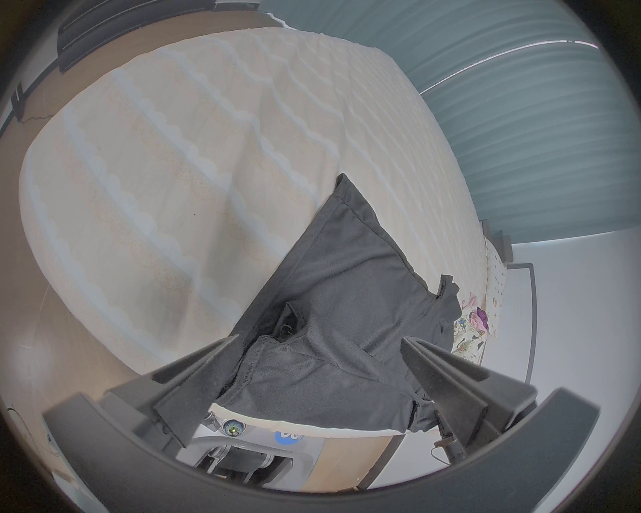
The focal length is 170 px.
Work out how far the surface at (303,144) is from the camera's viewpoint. 0.20 meters
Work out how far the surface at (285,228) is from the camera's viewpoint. 0.18 meters
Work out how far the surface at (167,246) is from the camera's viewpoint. 0.12 meters
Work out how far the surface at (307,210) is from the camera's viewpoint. 0.19 meters
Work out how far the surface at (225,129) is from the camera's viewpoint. 0.15 meters
